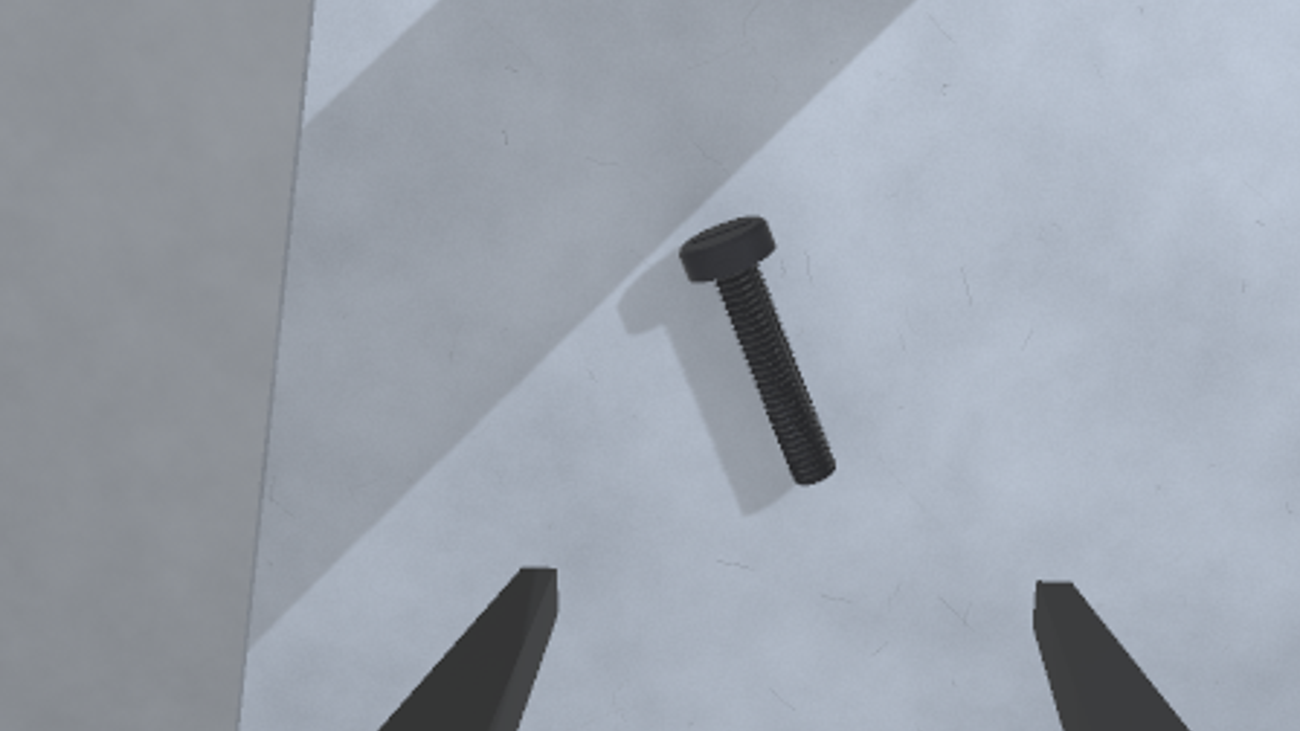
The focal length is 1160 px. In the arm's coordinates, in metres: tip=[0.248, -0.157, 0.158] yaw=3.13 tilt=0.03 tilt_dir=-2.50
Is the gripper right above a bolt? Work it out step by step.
Bolt: pixel (761, 337)
Where the gripper would land: (789, 328)
Offset right in the image: about -0.007 m
Offset up in the image: about 0.003 m
Image right, in the arm's axes = (cos(yaw), sin(yaw)) = (cos(3.13), sin(3.13)) = (-1.000, 0.012)
Image up, in the arm's axes = (-sin(yaw), cos(yaw)) = (-0.012, -1.000)
Move = offset right * image right + offset up * image up = -0.007 * (-1.000, 0.012) + 0.003 * (-0.012, -1.000) = (0.007, -0.003) m
Target = tip + move = (0.248, -0.157) + (0.007, -0.003) = (0.255, -0.160) m
Length of the move = sqrt(0.007^2 + (-0.003)^2) = 0.008 m
Lined up (within 0.02 m)? 0.008 < 0.02, so yes
